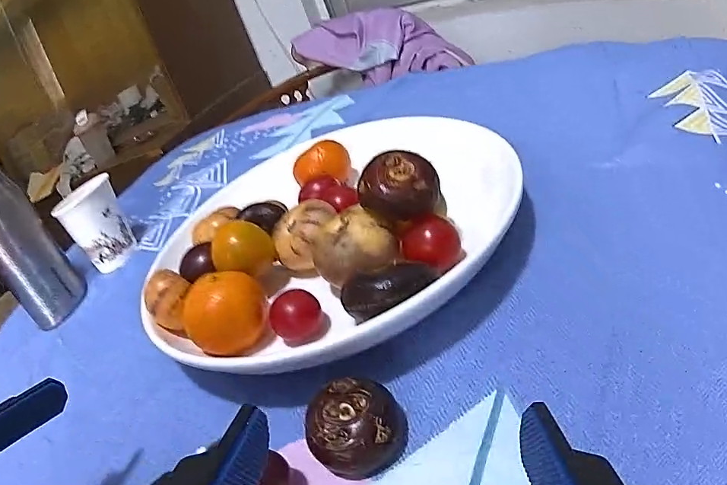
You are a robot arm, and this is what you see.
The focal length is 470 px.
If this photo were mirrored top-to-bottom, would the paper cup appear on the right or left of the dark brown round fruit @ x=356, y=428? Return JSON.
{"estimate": "left"}
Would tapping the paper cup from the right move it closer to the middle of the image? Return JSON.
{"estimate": "no"}
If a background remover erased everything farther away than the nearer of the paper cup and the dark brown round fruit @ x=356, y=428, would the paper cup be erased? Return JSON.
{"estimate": "yes"}
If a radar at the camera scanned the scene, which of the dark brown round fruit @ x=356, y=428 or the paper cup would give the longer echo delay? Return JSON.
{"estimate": "the paper cup"}
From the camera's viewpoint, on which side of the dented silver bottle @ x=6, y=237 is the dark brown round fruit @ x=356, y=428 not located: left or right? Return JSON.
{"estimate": "left"}
